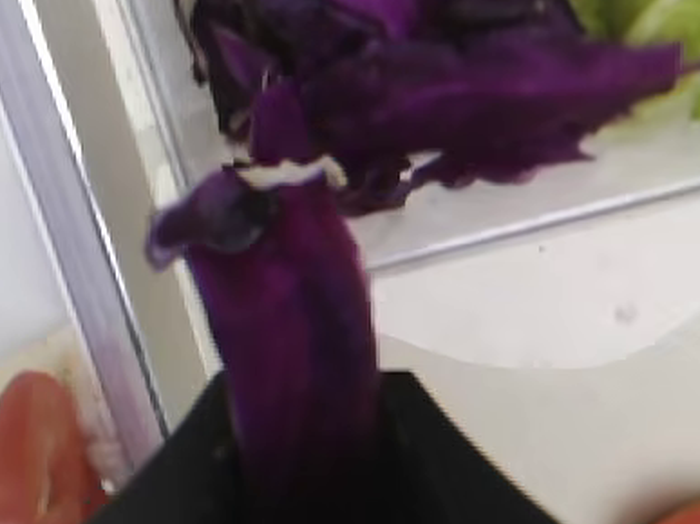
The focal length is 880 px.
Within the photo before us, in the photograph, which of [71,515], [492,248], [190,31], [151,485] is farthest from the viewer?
[492,248]

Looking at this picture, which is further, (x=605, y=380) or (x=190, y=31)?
(x=605, y=380)

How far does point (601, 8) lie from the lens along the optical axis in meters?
0.203

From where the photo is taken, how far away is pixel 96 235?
0.235 metres

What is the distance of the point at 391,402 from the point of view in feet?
0.349

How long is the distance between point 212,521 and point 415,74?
0.424 feet

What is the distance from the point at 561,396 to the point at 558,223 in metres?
0.051

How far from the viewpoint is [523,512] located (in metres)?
0.083

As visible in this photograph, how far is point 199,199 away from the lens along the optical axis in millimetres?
101

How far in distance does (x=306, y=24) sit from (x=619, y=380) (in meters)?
0.136

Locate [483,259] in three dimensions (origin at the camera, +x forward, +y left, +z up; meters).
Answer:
(0.242, -0.036, 0.001)

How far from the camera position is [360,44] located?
18.8 cm

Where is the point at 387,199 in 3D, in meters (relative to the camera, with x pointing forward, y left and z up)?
(0.214, -0.009, 0.015)

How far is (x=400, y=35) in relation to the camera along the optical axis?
0.612ft

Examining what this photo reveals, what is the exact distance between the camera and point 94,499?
0.238m

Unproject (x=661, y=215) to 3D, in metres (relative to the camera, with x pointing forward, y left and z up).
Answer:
(0.240, -0.082, 0.012)

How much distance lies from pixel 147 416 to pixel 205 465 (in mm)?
168

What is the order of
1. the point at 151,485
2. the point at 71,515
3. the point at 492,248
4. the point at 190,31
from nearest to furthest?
the point at 151,485, the point at 190,31, the point at 71,515, the point at 492,248

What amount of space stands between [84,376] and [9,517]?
2.14 inches

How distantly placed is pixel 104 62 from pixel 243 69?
4.2 cm

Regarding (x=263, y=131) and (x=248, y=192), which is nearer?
(x=248, y=192)

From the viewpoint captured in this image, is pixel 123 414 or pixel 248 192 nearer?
pixel 248 192

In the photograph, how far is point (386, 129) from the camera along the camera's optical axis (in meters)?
0.196
